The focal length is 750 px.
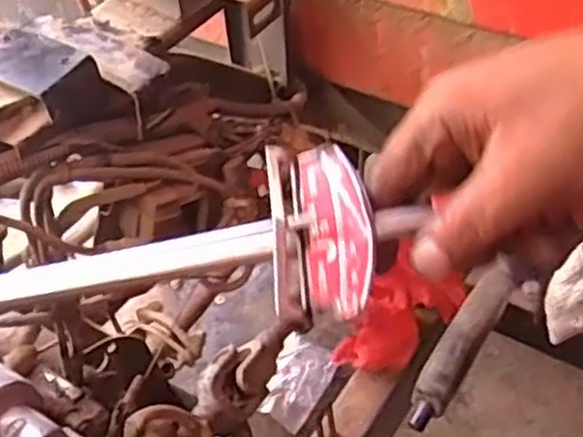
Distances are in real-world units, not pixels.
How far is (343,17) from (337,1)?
15 millimetres

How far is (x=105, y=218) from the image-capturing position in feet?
1.86

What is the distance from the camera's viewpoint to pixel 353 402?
801 millimetres

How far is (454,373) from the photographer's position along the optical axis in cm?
50.2

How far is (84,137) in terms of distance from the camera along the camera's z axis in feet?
1.79

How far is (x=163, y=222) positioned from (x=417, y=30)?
281 mm

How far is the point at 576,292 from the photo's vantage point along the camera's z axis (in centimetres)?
49.4

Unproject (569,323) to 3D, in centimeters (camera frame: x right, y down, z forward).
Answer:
(18.8, 7.1, 50.8)

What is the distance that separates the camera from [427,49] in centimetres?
66.9

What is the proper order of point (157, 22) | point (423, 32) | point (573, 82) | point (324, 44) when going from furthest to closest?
point (324, 44), point (423, 32), point (157, 22), point (573, 82)

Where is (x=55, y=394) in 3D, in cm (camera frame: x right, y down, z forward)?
(-19.4, 14.5, 61.5)

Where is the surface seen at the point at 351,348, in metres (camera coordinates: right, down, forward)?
(0.061, 0.131, 0.753)

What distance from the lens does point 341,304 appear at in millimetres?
315

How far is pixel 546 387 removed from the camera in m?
1.16

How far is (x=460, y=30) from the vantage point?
2.114ft

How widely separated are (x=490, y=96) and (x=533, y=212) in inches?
1.94

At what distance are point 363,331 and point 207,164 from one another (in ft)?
0.86

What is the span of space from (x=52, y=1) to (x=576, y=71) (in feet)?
2.90

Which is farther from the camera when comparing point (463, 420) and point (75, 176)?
point (463, 420)

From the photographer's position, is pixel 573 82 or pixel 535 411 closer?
pixel 573 82

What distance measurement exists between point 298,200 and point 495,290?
235 millimetres

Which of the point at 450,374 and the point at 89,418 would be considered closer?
the point at 450,374

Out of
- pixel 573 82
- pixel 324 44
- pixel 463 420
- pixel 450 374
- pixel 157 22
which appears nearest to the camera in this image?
pixel 573 82
